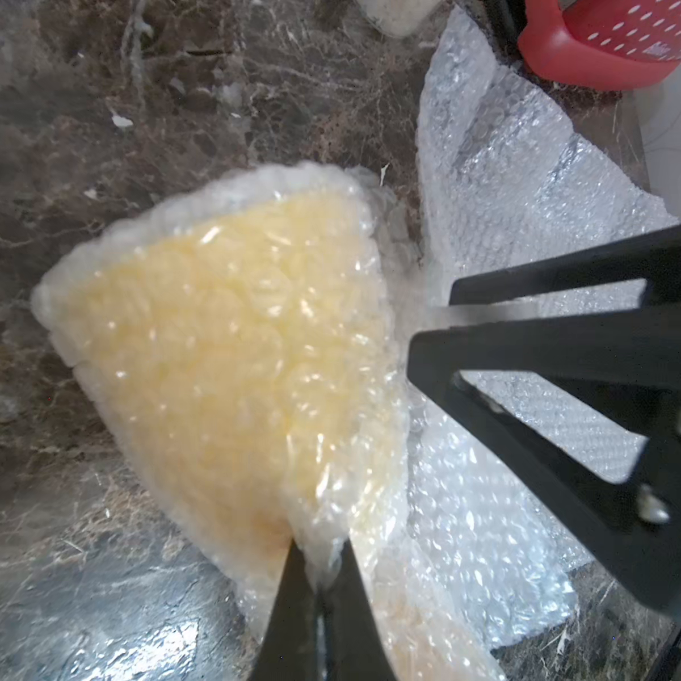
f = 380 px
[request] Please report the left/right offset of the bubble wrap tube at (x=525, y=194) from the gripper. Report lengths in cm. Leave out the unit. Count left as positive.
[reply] -14.3
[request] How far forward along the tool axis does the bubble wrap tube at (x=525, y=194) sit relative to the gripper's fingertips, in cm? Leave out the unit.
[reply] 21.5
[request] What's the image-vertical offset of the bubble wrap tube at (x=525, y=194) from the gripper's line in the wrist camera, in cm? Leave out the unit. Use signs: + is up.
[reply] 5.3
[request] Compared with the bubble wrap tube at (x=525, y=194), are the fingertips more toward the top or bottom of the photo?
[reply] bottom
